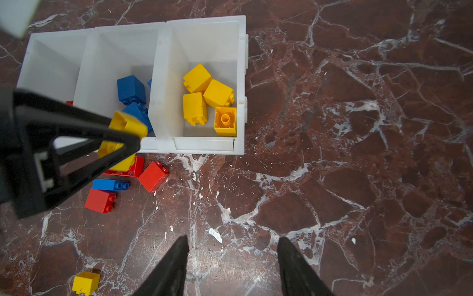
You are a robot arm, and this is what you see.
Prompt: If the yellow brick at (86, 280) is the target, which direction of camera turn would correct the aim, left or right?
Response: left

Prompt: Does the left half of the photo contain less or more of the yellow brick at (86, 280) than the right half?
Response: more

